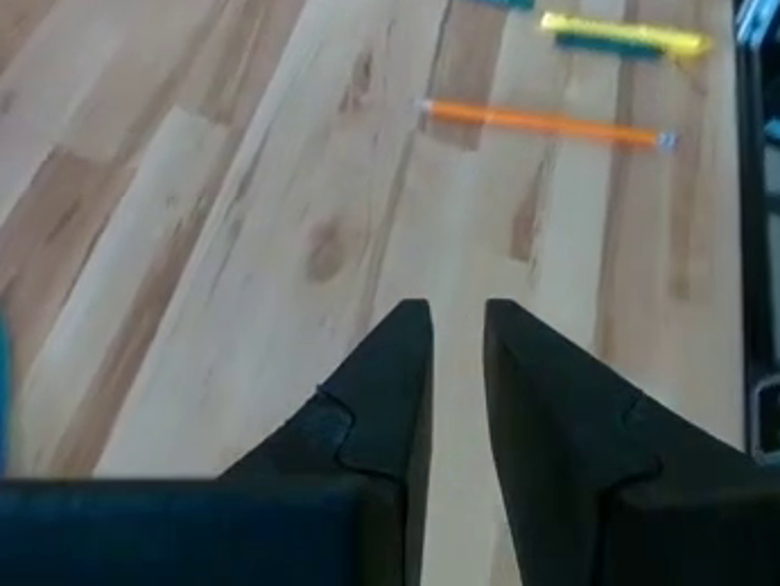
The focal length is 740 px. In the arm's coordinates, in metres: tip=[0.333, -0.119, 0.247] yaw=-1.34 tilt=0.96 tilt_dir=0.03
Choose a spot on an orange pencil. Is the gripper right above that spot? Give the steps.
Orange pencil: pixel (451, 111)
Spot straight below the gripper: (257, 568)
Error right in the image ≈ 0.091 m
Error up in the image ≈ 0.263 m
Image right, in the arm's axes = (cos(yaw), sin(yaw)) = (cos(-1.34), sin(-1.34)) = (0.229, -0.973)
Image up, in the arm's axes = (-sin(yaw), cos(yaw)) = (0.973, 0.229)
Move = error right * image right + error up * image up = 0.091 * (0.229, -0.973) + 0.263 * (0.973, 0.229) = (0.277, -0.028) m
New position = tip + move = (0.333, -0.119) + (0.277, -0.028) = (0.610, -0.147) m
Length of the move = sqrt(0.277^2 + (-0.028)^2) = 0.278 m
Lined up (within 0.02 m)? 0.278 >= 0.02, so no
